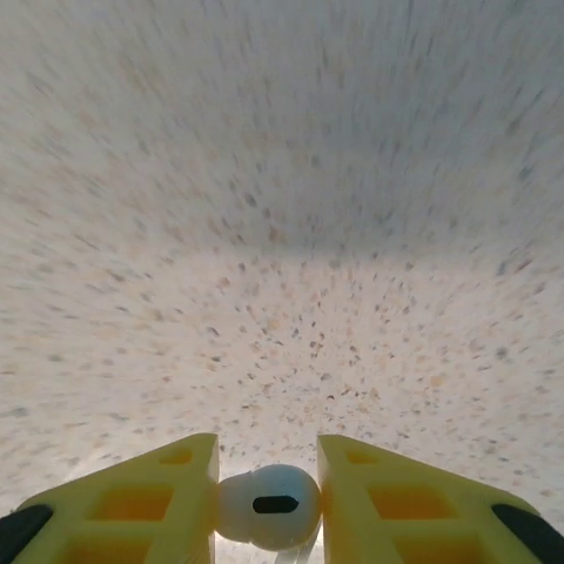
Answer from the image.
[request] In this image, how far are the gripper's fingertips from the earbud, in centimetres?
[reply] 1.0cm
